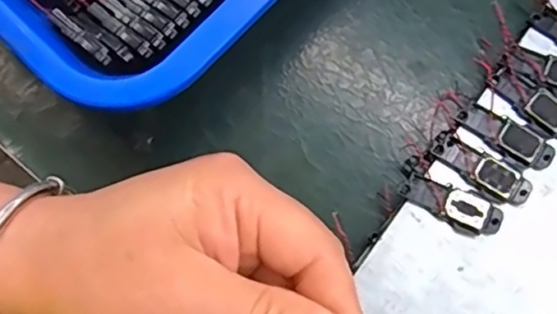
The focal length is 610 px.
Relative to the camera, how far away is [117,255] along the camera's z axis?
17.6cm

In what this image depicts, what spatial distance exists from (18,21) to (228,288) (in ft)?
0.481

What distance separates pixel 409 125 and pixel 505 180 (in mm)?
48

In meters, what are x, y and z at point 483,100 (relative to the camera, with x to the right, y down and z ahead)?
(0.084, -0.023, 0.251)

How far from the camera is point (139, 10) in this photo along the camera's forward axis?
25.2cm

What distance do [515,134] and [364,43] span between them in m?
0.077

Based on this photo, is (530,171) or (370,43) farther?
(370,43)

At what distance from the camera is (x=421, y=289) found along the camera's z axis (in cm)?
23.9

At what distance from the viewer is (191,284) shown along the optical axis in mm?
176

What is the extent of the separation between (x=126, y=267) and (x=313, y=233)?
0.056 m

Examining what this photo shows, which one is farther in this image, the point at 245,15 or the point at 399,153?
the point at 399,153

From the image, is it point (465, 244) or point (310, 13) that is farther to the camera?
point (310, 13)

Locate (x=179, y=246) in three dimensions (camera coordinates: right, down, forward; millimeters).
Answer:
(-29, 26, 177)

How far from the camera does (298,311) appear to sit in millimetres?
181

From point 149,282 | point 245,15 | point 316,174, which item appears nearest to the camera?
point 149,282

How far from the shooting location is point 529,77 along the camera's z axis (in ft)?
0.825

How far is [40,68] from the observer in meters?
0.235

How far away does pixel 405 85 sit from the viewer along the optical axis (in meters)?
0.273

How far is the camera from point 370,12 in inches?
11.08

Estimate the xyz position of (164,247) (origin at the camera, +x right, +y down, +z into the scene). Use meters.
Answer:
(-0.033, 0.026, 0.176)

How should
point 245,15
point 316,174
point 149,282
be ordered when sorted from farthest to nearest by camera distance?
point 316,174
point 245,15
point 149,282

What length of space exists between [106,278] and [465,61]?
0.603ft

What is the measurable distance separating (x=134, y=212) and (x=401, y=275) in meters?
0.112
